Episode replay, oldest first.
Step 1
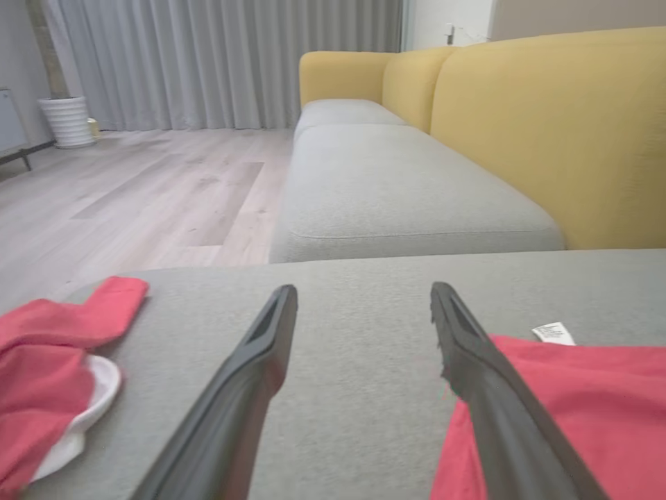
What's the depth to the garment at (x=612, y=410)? 0.20 meters
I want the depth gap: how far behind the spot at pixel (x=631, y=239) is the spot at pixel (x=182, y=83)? 2.87 meters
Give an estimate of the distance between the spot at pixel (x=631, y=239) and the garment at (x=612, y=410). 0.52 meters
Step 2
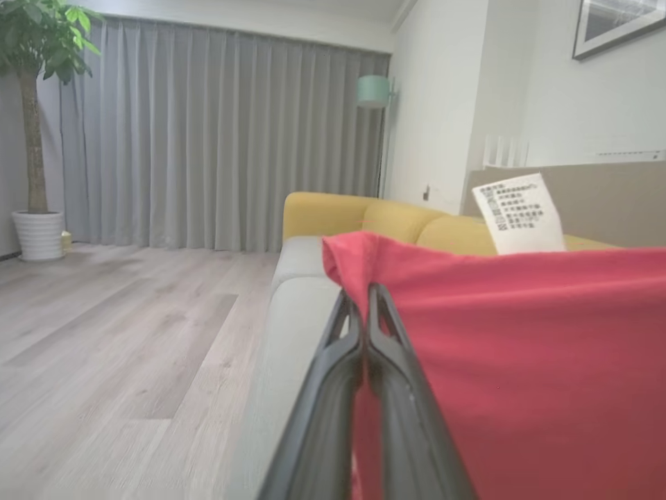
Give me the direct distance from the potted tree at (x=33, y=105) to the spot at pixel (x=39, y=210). 0.77 meters
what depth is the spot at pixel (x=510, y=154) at 1.65 meters
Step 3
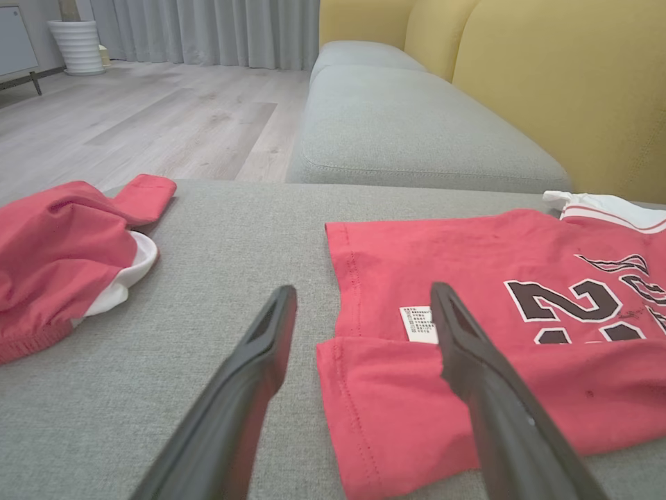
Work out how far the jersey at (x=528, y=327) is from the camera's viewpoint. 0.23 meters
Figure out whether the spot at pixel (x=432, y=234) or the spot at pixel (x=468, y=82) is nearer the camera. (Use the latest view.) The spot at pixel (x=432, y=234)
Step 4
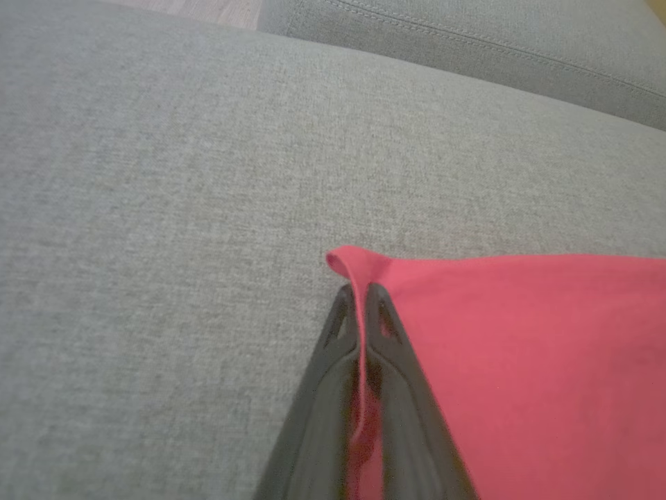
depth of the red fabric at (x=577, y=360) 0.10 meters
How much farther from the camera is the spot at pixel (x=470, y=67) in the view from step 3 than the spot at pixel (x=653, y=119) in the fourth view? 0.91 meters
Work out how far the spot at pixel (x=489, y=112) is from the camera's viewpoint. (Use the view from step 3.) 0.91 meters
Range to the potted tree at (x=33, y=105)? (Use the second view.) 2.61 meters
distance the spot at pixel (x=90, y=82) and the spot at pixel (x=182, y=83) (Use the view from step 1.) 0.87 meters
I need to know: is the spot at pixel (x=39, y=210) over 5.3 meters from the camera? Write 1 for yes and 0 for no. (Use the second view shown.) 0
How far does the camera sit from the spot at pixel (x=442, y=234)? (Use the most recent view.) 0.13 meters
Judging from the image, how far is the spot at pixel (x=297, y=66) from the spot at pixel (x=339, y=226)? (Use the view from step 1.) 3.31 meters
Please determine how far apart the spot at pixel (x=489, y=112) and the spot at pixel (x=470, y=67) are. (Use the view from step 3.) 0.49 meters
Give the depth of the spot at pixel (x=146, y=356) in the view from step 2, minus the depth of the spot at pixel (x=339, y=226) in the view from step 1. 0.84 meters
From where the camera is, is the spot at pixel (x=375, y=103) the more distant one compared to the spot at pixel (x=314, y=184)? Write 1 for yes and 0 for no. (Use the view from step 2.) 0
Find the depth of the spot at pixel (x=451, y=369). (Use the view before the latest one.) 0.08 meters
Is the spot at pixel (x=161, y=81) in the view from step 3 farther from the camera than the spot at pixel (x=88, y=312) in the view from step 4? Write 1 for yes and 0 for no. 1
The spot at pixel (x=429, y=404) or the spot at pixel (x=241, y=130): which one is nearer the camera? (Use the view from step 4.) The spot at pixel (x=429, y=404)
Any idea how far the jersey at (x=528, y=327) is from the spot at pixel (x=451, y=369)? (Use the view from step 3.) 0.19 meters
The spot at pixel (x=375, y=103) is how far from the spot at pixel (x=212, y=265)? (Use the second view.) 2.00 meters
